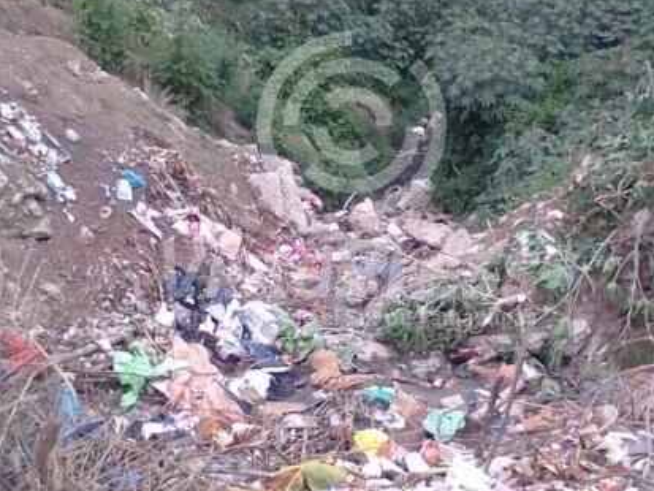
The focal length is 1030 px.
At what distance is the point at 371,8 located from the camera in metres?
13.2

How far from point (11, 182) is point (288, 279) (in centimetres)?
175

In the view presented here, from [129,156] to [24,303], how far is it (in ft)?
5.64

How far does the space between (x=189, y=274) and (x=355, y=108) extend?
17.4ft

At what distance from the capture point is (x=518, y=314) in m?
5.28

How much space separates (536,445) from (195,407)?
140cm

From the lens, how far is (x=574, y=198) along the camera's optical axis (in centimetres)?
597

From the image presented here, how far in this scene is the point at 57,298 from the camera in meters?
4.87

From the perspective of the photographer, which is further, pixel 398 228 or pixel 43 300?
pixel 398 228

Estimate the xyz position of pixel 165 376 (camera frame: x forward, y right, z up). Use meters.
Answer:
(4.46, -0.69, -0.56)

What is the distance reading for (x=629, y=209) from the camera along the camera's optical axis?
5.58m

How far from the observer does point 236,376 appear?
482cm

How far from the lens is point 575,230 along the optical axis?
579 centimetres

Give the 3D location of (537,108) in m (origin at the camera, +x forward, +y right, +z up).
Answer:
(9.09, 1.89, 1.23)

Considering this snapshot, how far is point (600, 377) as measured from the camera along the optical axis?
15.6ft

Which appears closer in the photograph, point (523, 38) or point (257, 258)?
point (257, 258)

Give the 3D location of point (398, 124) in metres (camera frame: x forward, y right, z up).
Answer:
(10.68, 0.75, 1.27)

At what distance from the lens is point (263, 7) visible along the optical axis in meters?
11.8

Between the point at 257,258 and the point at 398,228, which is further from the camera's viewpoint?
the point at 398,228

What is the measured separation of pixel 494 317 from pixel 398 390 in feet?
2.78

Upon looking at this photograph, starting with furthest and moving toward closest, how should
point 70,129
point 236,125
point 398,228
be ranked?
1. point 236,125
2. point 398,228
3. point 70,129

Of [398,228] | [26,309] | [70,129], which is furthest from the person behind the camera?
[398,228]

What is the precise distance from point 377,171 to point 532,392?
531 centimetres
